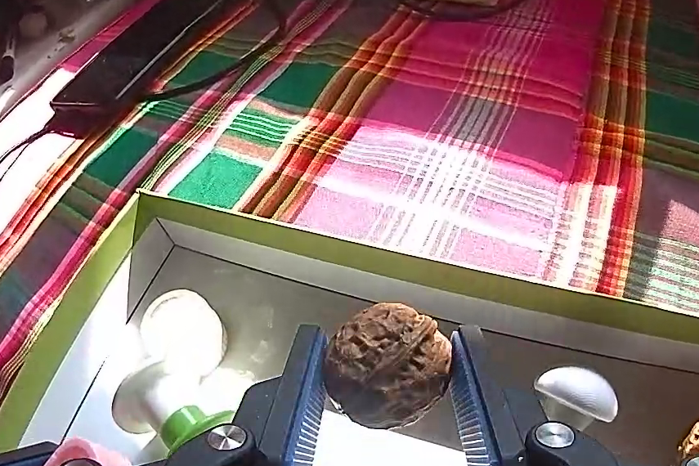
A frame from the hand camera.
Operator: Turn this picture upside down. Is the dark phone at (141, 59) then on the right or left of the small white mushroom-shaped knob at (578, 393)?
Robot: right
Operator: Does dragging the dark phone at (141, 59) rightward take it away from the middle of the image?
Robot: no
Operator: In a depth image where larger numbers mean farther from the camera, which would have the larger value, the dark phone at (141, 59) or the small white mushroom-shaped knob at (578, 393)?
Robot: the dark phone
Operator: Would tapping the small white mushroom-shaped knob at (578, 393) from the right move it closer to the middle of the image?
Robot: yes
Operator: Which edge of the photo, left or right, is the plaid cloth at (469, 126) nearer to?
Robot: right
